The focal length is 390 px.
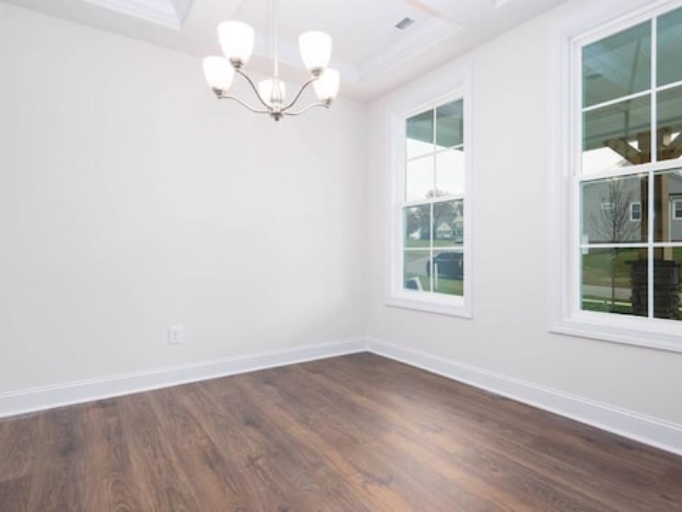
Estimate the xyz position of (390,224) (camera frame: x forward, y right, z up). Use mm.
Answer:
(4029, 516, 329)

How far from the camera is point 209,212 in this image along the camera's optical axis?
342 cm

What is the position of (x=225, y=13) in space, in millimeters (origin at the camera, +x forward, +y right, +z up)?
(2756, -781, 1656)

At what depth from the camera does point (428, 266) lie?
12.3 ft

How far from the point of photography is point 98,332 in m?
3.01

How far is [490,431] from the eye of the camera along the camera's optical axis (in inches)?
89.3

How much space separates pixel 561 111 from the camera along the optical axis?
2487 mm

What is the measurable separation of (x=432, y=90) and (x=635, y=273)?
222 cm

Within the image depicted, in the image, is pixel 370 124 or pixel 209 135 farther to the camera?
pixel 370 124

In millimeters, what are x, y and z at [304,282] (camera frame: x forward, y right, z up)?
(3907, -342, -258)

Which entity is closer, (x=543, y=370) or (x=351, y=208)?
(x=543, y=370)

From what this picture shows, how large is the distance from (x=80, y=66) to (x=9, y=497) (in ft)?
8.75

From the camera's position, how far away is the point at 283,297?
379 centimetres

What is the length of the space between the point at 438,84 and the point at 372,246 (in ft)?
5.63

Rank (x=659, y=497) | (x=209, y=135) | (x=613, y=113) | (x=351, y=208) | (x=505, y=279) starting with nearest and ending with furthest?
(x=659, y=497), (x=613, y=113), (x=505, y=279), (x=209, y=135), (x=351, y=208)

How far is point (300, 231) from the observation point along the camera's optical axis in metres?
3.89

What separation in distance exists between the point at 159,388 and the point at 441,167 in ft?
9.86

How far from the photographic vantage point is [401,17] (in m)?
3.02

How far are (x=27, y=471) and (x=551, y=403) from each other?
2961 millimetres

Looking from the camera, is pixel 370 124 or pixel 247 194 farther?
pixel 370 124

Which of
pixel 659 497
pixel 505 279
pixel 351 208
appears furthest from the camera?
pixel 351 208

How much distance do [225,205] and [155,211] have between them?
0.54m

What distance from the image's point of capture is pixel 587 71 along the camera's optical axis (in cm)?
247
